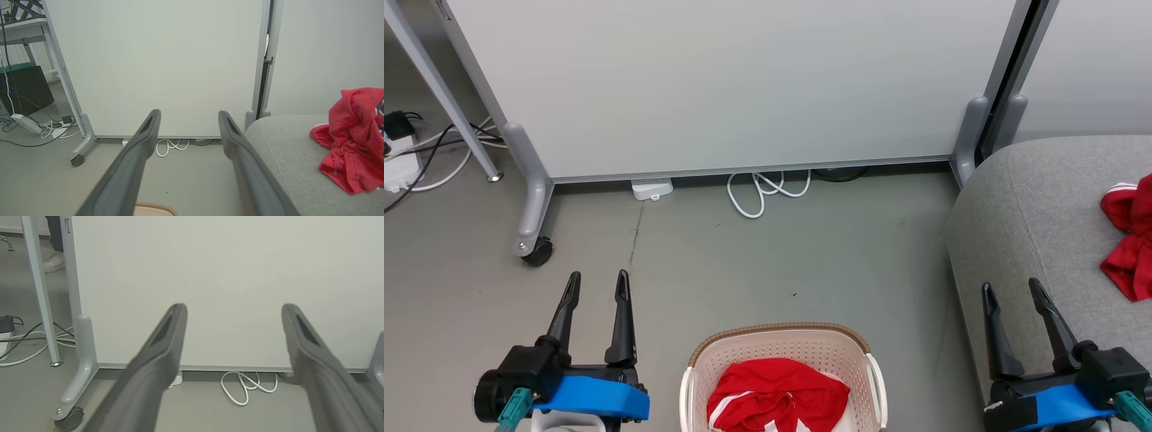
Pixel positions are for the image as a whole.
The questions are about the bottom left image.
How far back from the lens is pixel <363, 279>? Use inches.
26.4
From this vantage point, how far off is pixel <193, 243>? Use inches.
26.6
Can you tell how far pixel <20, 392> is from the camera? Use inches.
35.1
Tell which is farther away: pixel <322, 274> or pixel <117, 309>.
pixel <117, 309>
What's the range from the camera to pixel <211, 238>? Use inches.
26.2
